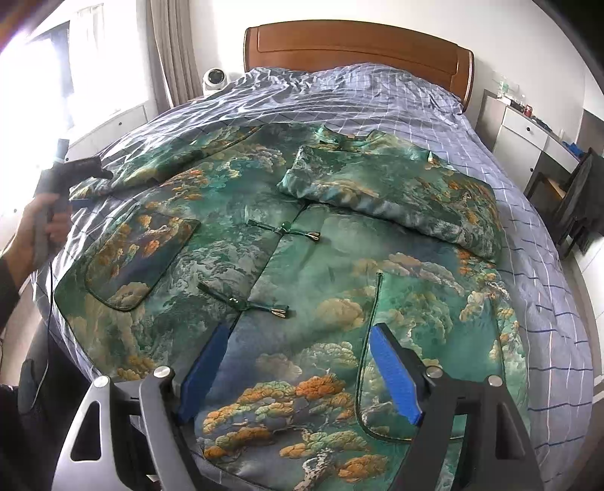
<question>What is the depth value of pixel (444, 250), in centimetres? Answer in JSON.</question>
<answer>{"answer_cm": 24.0}</answer>
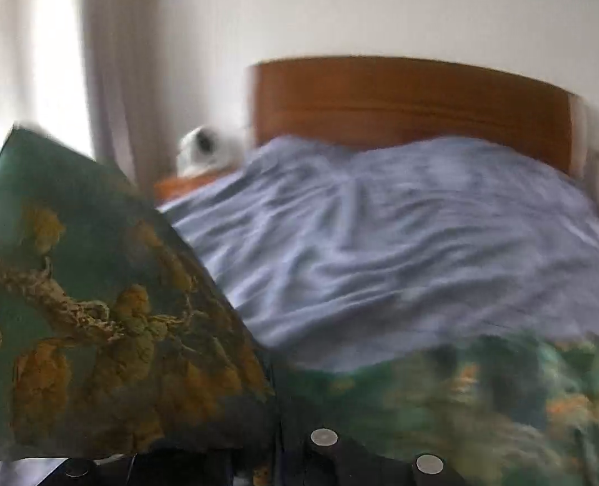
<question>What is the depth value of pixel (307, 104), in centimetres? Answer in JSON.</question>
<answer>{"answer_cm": 178.1}</answer>
